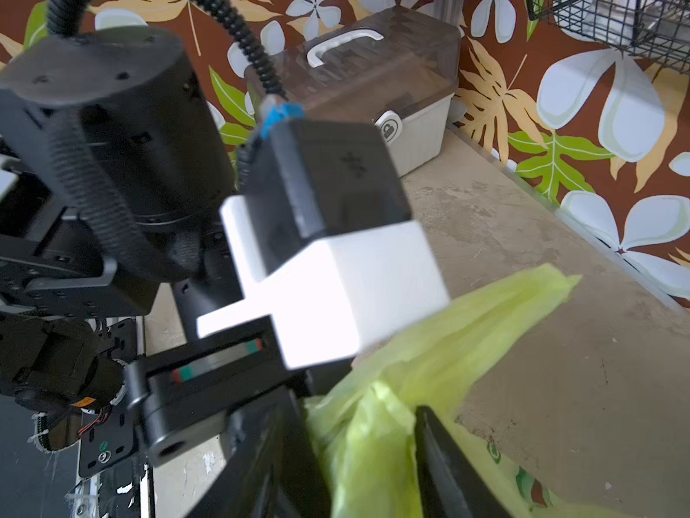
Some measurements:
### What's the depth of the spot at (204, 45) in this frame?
45.4 cm

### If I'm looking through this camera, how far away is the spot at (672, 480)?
30.6 cm

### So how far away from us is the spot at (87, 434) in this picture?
39.0 cm

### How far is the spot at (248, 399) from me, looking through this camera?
10.3 cm

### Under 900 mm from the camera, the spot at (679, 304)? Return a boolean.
true

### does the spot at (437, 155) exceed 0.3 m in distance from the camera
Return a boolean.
true

